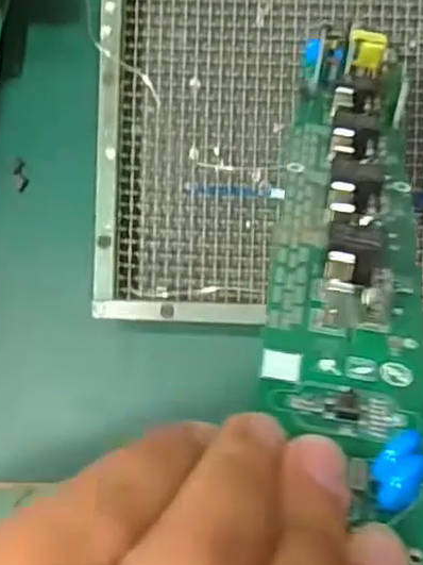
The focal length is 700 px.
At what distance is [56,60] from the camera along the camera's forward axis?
0.45 m

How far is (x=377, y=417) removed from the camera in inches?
6.82

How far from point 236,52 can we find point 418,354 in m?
0.23

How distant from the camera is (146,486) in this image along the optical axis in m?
0.13

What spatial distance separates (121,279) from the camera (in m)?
0.38

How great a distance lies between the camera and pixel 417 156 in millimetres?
356

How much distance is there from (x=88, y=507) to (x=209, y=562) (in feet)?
0.08

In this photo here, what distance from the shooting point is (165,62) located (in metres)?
0.37

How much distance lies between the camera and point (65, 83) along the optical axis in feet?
1.46

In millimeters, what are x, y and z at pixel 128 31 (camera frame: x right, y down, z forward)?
(-44, -134, 370)

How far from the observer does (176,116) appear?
14.63 inches

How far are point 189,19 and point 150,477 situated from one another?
11.48 inches

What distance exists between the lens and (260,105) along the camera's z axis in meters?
0.36

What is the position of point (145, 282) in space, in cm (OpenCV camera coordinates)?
(-3.5, -0.1, 38.1)

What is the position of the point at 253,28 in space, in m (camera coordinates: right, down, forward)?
(0.022, -0.135, 0.361)
